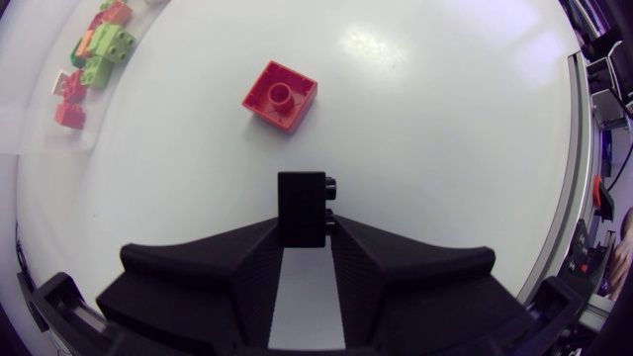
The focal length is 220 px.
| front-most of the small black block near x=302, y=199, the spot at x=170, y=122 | The small black block near x=302, y=199 |
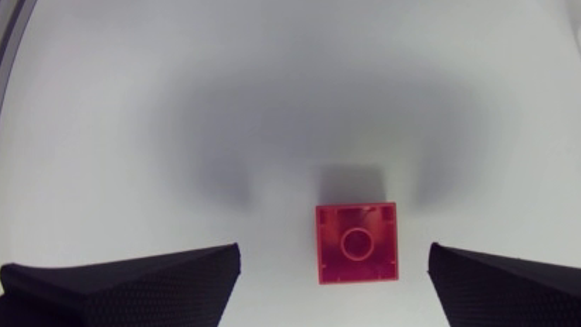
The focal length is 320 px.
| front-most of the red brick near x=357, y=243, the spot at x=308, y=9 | The red brick near x=357, y=243 |
